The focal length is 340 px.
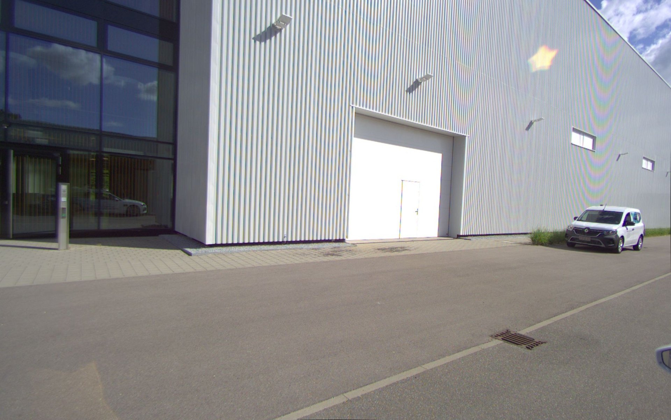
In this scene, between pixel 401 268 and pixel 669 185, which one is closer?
pixel 401 268

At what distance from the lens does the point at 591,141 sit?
2454 cm

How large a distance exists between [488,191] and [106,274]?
15.7 metres

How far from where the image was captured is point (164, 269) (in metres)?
6.42

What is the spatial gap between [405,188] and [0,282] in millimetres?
12017

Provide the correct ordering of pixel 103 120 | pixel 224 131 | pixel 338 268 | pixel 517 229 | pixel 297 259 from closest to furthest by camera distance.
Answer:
pixel 338 268 → pixel 297 259 → pixel 224 131 → pixel 103 120 → pixel 517 229

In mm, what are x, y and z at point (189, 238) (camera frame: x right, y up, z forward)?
(-4405, -733, 10201)

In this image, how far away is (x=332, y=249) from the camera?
32.1 ft

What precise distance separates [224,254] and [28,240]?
16.9 feet

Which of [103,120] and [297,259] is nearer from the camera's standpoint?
[297,259]

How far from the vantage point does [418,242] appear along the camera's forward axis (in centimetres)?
1223

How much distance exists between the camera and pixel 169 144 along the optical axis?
39.4 ft

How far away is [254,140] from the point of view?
30.9 ft

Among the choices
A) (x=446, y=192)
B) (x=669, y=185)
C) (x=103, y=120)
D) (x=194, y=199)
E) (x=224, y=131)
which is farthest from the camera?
(x=669, y=185)

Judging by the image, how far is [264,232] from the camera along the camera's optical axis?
9.76m

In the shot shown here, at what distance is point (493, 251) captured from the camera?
11.1m

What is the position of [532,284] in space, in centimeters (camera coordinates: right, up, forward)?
(403, -143, 716)

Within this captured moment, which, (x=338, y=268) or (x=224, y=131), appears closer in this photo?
(x=338, y=268)

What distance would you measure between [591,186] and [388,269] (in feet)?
81.2

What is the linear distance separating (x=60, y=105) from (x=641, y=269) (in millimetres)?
16949

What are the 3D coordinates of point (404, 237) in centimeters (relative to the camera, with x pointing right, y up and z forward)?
(262, -94, 1366)

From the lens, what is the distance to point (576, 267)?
368 inches

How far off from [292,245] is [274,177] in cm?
193
